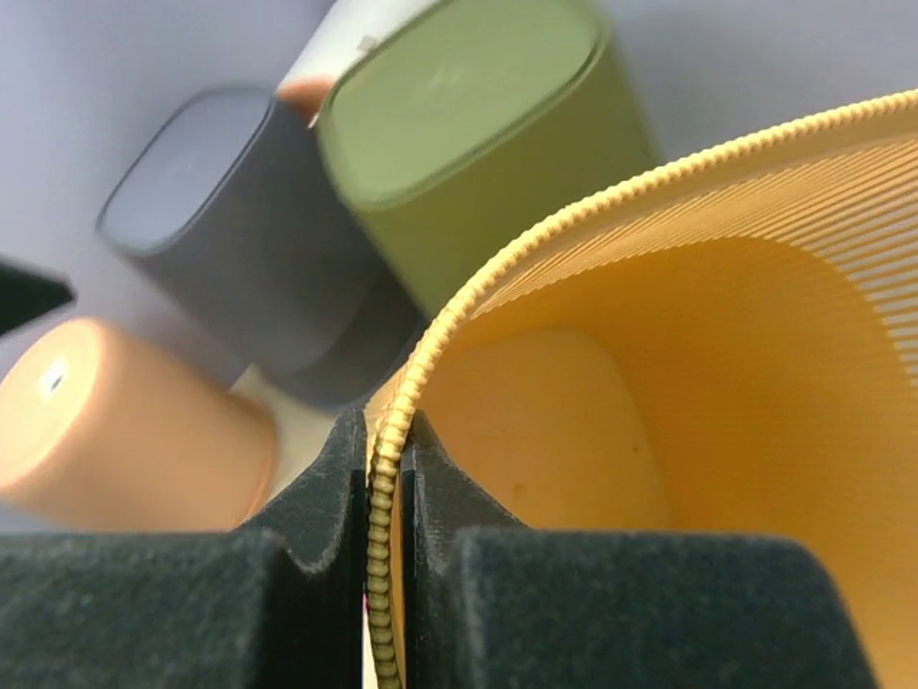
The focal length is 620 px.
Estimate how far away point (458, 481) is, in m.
0.097
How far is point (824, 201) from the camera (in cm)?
15.9
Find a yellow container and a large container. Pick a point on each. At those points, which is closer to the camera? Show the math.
Yellow container: at (703, 362), depth ~ 21.2 cm
Large container: at (479, 125), depth ~ 37.7 cm
Depths: 21.2 < 37.7
Answer: yellow container
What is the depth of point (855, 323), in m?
0.180
